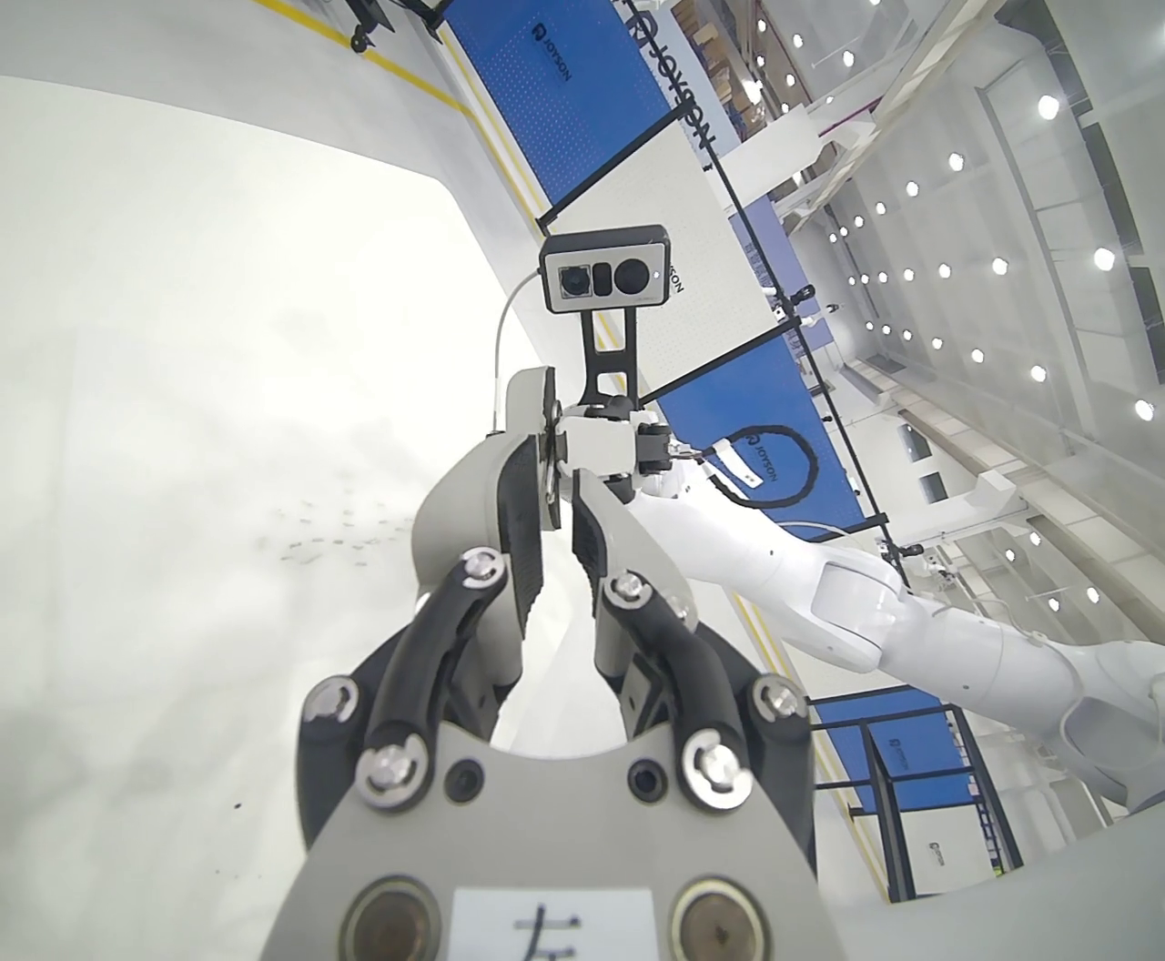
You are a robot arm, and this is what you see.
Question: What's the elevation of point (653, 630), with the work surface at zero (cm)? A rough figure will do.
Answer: 26 centimeters

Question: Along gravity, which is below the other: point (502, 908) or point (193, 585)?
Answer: point (193, 585)

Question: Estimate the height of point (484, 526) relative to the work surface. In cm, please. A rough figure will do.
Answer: 23 centimeters

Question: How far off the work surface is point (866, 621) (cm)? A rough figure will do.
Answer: 29 centimeters

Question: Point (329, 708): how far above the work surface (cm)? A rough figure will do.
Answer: 22 centimeters

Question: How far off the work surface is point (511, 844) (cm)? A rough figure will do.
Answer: 25 centimeters

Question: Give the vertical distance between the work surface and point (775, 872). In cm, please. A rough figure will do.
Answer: 28 centimeters

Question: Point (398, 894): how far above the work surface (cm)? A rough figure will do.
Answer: 24 centimeters

